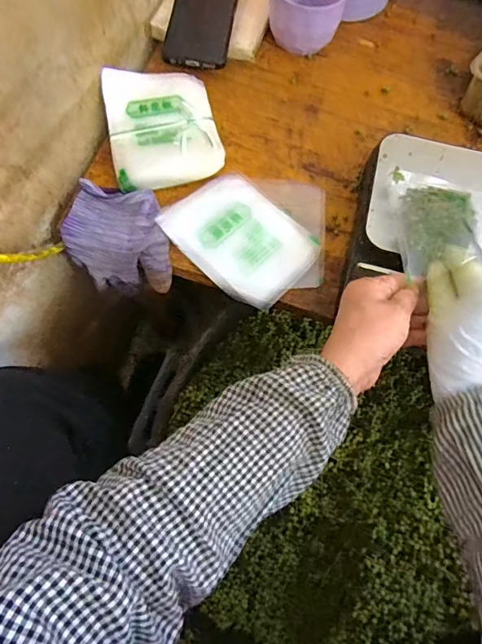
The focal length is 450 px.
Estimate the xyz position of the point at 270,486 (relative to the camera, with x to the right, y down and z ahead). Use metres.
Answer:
(0.020, 0.109, 0.300)

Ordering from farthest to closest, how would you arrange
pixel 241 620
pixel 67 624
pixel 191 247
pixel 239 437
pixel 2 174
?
pixel 241 620 > pixel 191 247 > pixel 2 174 > pixel 239 437 > pixel 67 624

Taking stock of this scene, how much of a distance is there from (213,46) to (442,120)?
0.293 m

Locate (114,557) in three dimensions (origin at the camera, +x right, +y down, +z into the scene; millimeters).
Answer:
(-70, 130, 251)

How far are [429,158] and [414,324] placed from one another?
0.635 feet

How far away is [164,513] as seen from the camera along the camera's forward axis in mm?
269

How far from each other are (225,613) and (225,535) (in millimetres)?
315

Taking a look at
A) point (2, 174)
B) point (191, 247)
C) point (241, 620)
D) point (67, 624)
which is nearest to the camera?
point (67, 624)

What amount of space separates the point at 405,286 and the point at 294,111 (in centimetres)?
29.8

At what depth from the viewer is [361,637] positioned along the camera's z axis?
464 millimetres

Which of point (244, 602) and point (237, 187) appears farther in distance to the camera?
point (244, 602)

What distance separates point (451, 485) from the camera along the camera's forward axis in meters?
0.320

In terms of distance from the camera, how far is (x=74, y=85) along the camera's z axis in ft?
1.506

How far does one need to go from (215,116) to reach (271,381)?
1.174ft

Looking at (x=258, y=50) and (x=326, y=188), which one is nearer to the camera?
(x=326, y=188)

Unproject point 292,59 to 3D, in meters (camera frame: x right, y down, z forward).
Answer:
(0.066, -0.334, 0.579)

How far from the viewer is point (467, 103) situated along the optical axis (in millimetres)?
540

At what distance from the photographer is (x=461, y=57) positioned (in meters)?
0.597

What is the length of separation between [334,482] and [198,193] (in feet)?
1.226

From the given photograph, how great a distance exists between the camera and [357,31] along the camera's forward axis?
611 mm

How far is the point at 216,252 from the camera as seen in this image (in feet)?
1.517

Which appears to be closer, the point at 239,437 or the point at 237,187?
the point at 239,437

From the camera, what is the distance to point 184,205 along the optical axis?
0.470 metres
